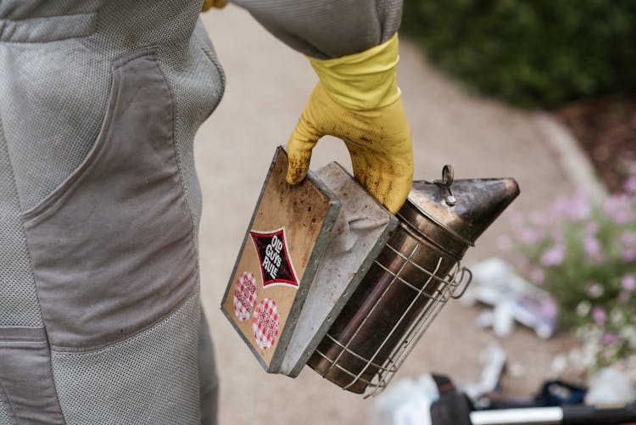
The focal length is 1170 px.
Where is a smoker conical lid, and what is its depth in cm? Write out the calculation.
Position in the image: (458, 206)
Opposite edges: (399, 215), (518, 193)
Apparent span = sqrt((518 - 399)**2 + (215 - 193)**2) = 121 px
Real span ~ 14.0 cm
Depth = focal length * real span / apparent span = 1170 * 14.0 / 121 = 135.4 cm
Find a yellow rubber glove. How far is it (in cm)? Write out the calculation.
Position in the image: (359, 122)
Opposite edges: (344, 56), (392, 212)
Apparent span = sqrt((392 - 344)**2 + (212 - 56)**2) = 163 px
Real span ~ 17.6 cm
Depth = focal length * real span / apparent span = 1170 * 17.6 / 163 = 126.3 cm
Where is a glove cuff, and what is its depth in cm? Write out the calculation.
Position in the image: (362, 77)
Opposite edges: (322, 84), (395, 70)
Apparent span = sqrt((395 - 322)**2 + (84 - 70)**2) = 74 px
Real span ~ 7.7 cm
Depth = focal length * real span / apparent span = 1170 * 7.7 / 74 = 121.7 cm
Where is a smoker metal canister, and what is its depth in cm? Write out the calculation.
Position in the image: (410, 279)
Opposite edges: (335, 383), (481, 179)
Apparent span = sqrt((481 - 335)**2 + (383 - 179)**2) = 251 px
Real span ~ 29.1 cm
Depth = focal length * real span / apparent span = 1170 * 29.1 / 251 = 135.6 cm
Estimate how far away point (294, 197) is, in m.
1.318
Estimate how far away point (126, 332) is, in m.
1.271
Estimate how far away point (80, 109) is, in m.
1.179
